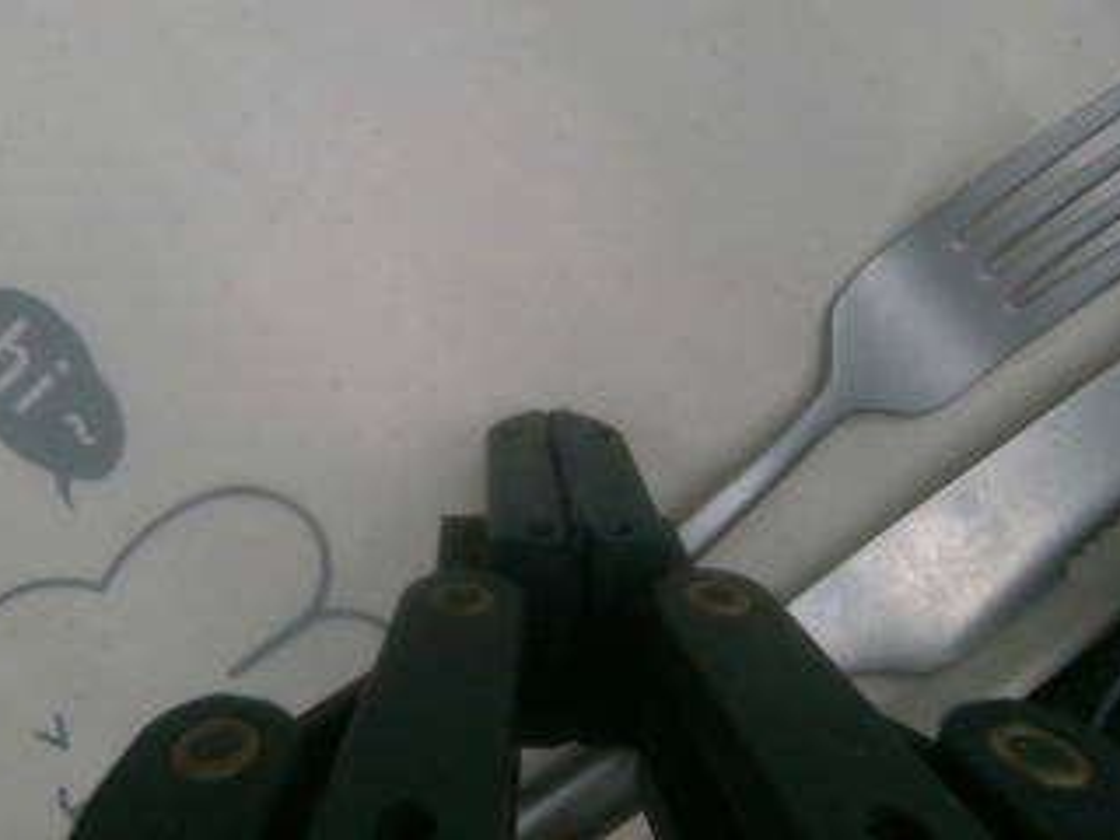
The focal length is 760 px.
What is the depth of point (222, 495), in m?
0.113
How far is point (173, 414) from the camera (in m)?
0.114
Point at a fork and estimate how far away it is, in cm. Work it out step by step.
Position in the image: (967, 288)
Edges: (910, 228), (1000, 357)
Size in the image = sqrt((1000 - 910)^2 + (357 - 228)^2) = 157 px
Real size: about 2.3 cm
Distance from the camera = focal length * real size / size in the image = 760 * 2.3 / 157 = 11.1 cm
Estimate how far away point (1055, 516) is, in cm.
10.7
